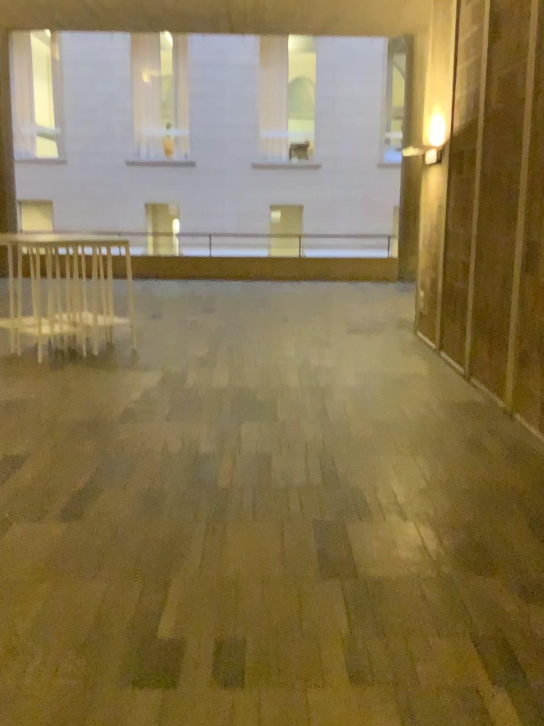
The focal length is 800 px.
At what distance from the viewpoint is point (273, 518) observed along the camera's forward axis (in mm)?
4036

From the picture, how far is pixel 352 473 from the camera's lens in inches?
185

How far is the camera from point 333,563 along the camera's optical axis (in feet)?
11.7

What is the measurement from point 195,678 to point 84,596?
0.74 meters

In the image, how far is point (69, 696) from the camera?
259 centimetres

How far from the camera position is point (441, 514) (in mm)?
4094

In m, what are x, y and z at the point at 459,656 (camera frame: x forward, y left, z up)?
(2.84, -0.66, -1.03)

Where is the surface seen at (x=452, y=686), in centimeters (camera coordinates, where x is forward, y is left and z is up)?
(266, -60, -107)

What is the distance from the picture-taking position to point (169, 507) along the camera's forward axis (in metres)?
4.17

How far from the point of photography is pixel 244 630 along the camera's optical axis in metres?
2.99

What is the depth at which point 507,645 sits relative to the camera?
2907 mm

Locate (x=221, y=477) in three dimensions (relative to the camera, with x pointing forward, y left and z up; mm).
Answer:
(4604, 288, -658)

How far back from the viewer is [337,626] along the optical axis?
3.02 metres
